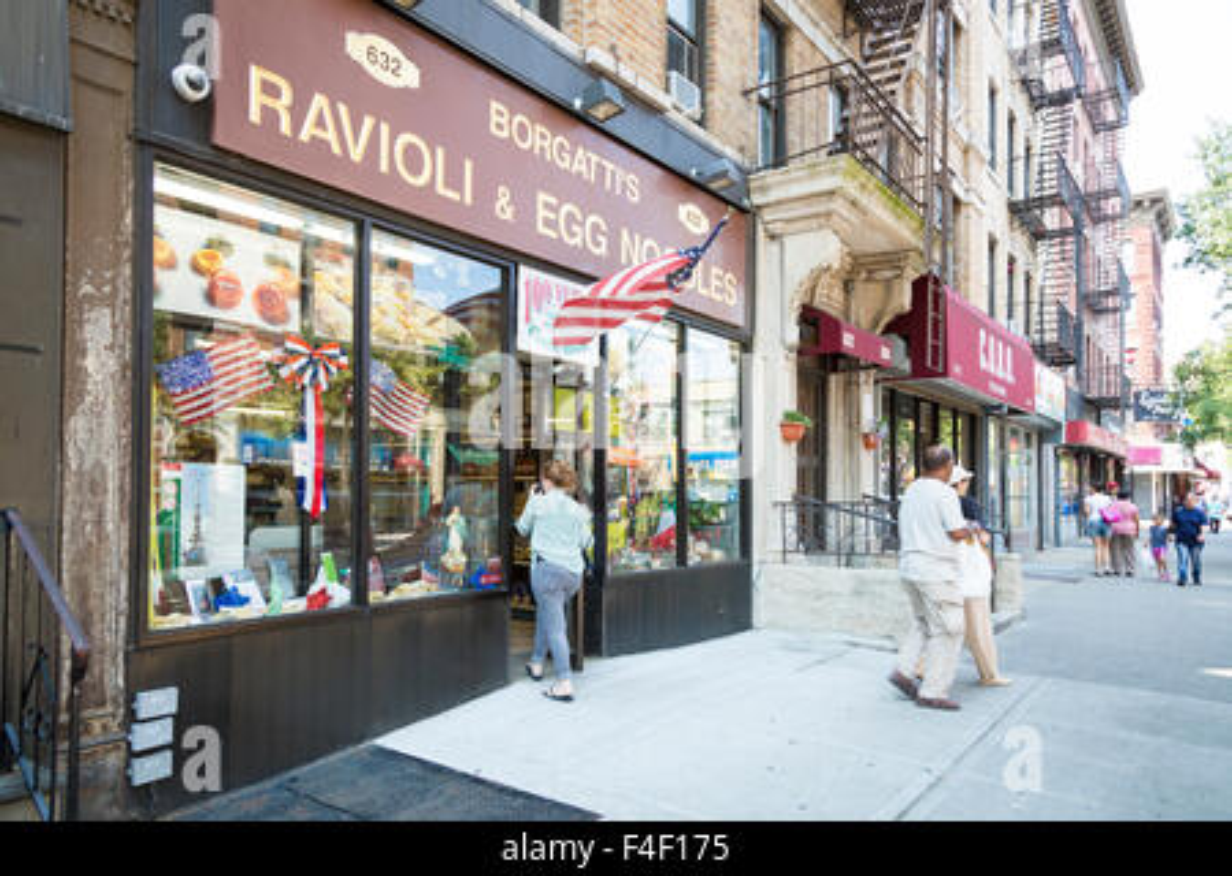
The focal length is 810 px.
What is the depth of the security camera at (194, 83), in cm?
393.4
